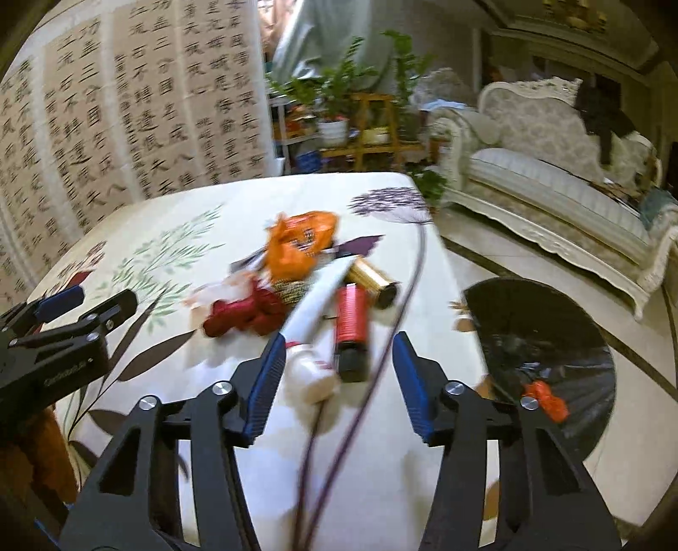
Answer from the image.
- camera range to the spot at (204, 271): 10.4 in
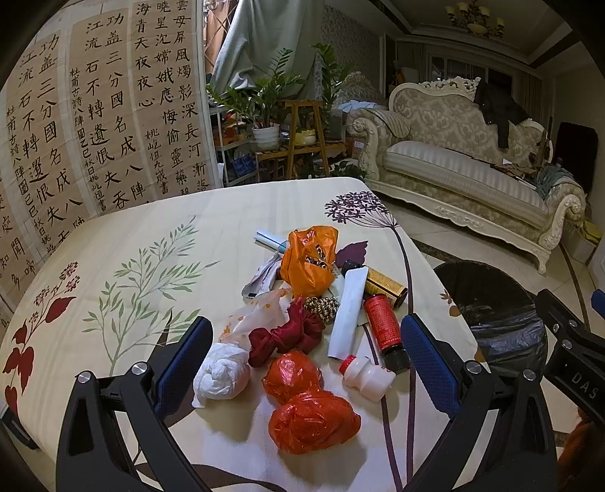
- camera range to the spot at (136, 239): 12.9 in
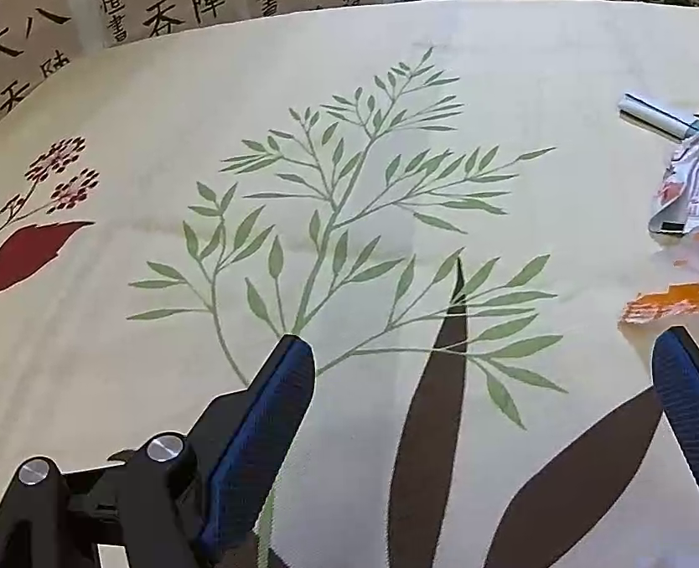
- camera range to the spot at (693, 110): 9.4 in
